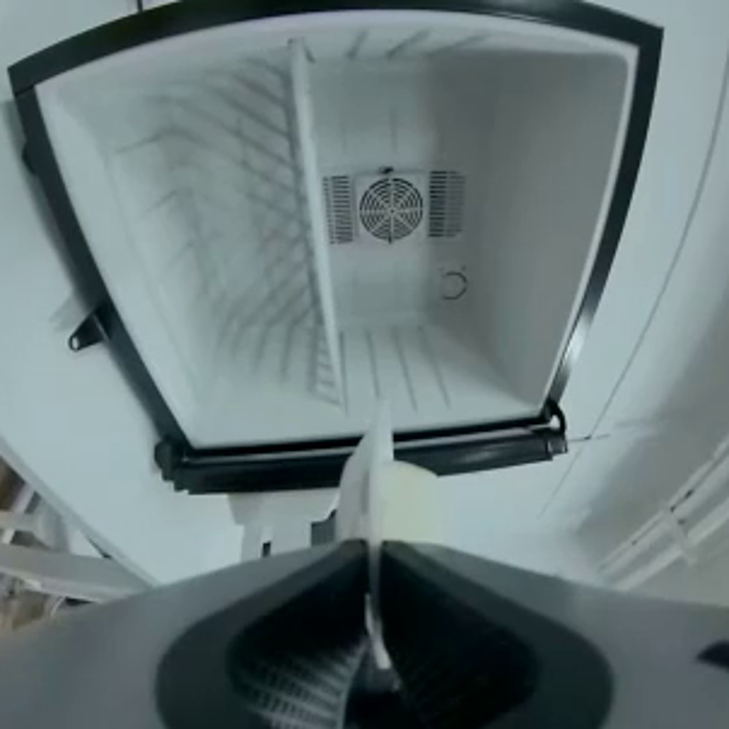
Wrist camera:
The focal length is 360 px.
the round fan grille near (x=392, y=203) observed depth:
17.2 in
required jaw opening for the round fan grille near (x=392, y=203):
3.0 in
